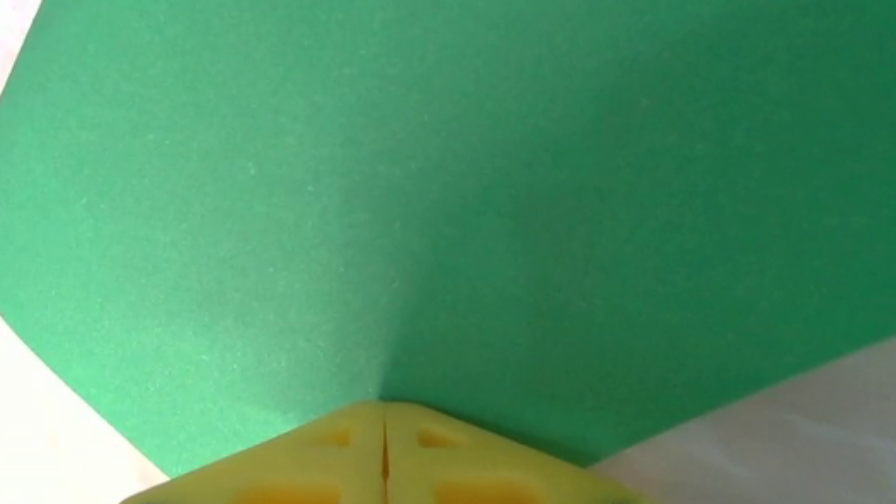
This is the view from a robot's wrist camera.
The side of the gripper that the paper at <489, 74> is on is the right.
